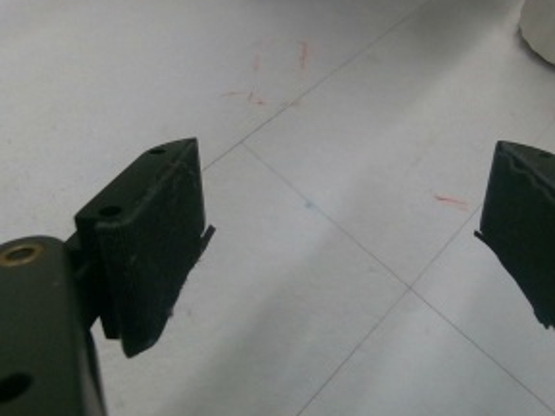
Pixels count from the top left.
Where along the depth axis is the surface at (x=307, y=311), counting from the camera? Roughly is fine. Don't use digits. fifteen centimetres
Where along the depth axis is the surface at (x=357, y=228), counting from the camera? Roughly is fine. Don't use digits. sixteen centimetres
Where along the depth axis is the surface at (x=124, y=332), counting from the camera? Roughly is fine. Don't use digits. eight centimetres
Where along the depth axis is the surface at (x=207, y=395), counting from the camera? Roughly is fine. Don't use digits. fourteen centimetres
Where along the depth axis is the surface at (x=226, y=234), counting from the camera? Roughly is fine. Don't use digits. sixteen centimetres
